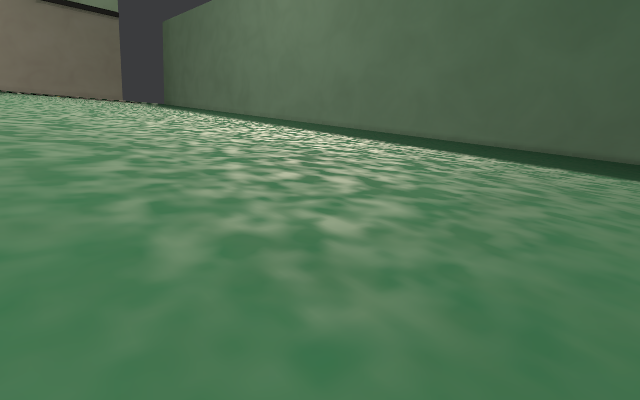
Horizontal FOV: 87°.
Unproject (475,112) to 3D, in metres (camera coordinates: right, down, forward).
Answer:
(0.987, -0.555, 2.145)

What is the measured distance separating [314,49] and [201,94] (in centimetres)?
278.3

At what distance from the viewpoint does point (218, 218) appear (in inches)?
11.71

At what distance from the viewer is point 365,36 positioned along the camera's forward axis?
275.4cm

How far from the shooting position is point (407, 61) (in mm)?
2481

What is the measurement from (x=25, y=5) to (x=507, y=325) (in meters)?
6.654

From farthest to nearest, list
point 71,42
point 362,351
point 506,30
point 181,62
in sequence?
point 181,62, point 71,42, point 506,30, point 362,351

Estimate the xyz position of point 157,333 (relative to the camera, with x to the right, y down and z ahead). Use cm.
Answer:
(-7.0, 5.7, 14.5)

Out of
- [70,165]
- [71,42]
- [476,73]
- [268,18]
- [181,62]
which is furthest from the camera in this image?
[181,62]

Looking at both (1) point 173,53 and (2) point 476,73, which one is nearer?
(2) point 476,73

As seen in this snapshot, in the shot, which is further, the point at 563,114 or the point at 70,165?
the point at 563,114

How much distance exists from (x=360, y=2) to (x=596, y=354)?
310.7 cm

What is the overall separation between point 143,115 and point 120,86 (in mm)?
4585

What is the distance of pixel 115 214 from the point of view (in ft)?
0.930

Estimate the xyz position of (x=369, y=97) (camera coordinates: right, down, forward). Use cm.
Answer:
(40.8, -84.4, 278.2)

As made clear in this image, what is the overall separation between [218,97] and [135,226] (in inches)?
198.44

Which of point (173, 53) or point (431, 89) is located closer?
point (431, 89)

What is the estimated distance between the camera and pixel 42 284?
0.173 metres

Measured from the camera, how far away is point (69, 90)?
515.1 cm

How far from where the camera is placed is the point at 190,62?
218.25 inches

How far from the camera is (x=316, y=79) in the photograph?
3.253m

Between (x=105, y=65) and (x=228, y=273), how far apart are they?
6528mm

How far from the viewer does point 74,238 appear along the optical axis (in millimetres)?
230
